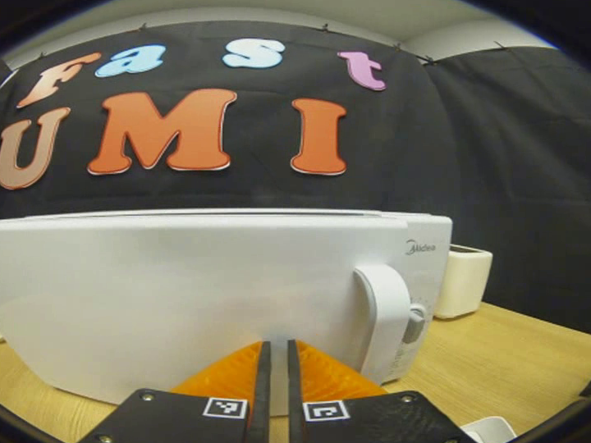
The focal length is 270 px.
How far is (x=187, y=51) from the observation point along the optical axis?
1.906 feet

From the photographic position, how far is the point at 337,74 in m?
0.621

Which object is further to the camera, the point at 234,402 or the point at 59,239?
the point at 59,239

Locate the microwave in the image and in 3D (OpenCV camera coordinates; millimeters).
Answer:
[178, 294], at (-68, 48, 135)

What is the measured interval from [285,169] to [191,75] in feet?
1.363

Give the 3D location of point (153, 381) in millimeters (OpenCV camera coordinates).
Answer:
(-107, 137, 143)

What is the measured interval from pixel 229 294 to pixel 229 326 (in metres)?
0.026

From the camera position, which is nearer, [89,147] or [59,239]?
[59,239]

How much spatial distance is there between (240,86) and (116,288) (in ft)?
2.167

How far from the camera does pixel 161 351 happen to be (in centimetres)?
14.0

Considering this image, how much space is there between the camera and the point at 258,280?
14.5 cm

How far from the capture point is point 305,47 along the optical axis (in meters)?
0.619

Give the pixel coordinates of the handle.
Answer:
(383, 323)

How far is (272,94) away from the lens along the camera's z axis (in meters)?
0.602

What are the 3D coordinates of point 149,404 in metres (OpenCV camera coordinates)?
(-0.051, 0.073, 0.060)

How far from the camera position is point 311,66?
0.608 meters

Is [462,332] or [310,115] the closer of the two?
[462,332]

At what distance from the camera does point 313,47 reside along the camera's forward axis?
0.618 metres

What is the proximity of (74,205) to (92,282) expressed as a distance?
617 millimetres
